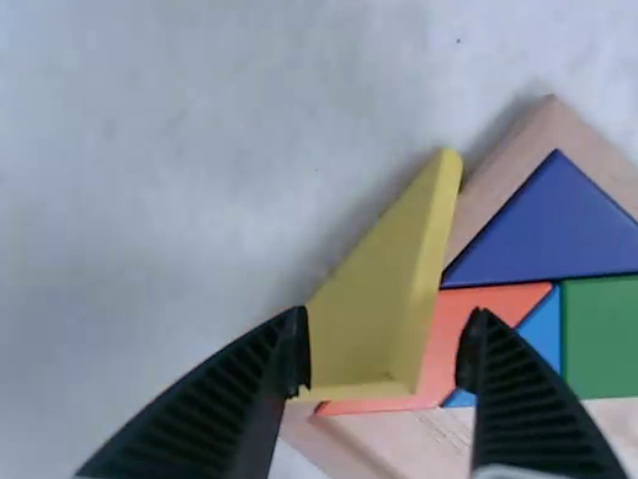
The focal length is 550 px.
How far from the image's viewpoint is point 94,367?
0.171 meters

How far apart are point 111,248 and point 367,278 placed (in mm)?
76

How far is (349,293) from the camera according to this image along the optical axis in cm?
15.1

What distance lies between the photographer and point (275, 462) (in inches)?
6.97

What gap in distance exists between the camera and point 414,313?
127 millimetres

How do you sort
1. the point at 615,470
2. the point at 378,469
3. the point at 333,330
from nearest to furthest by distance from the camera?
1. the point at 615,470
2. the point at 333,330
3. the point at 378,469

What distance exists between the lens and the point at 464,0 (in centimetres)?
15.2

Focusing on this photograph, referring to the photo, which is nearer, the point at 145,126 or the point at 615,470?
the point at 615,470

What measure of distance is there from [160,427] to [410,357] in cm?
5.5

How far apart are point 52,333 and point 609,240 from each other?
0.165 metres

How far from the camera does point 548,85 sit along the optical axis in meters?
0.156

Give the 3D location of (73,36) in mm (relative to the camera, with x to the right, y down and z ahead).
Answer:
(-67, -55, 155)

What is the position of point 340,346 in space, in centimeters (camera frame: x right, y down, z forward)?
(0.5, 2.7, 14.0)

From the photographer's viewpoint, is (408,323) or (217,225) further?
(217,225)

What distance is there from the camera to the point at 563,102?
15.0cm

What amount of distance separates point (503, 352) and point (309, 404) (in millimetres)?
78

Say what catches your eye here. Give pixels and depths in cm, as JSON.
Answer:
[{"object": "wooden tray", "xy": [391, 448], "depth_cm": 17.6}, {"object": "yellow triangle", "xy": [391, 289], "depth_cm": 13.7}]

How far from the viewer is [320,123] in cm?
15.8
